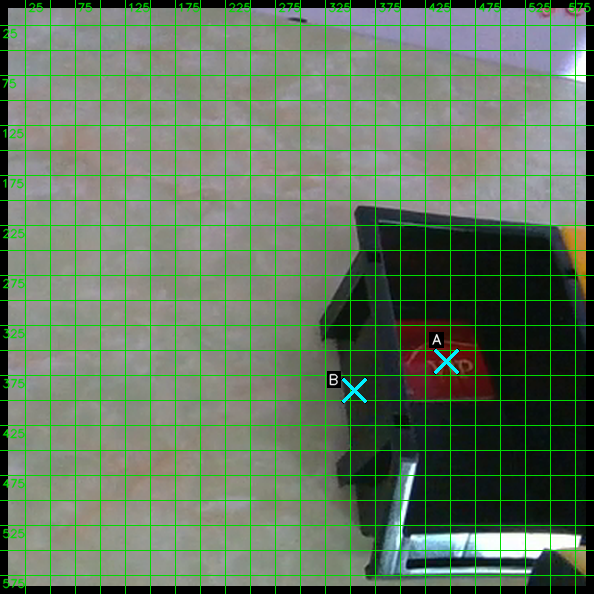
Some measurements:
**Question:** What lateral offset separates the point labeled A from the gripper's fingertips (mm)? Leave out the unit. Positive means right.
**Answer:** +132

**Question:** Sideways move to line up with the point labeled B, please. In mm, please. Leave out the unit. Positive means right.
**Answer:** +69

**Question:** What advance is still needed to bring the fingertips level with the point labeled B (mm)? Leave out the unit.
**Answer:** 217

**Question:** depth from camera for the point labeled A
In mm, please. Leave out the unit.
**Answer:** 380

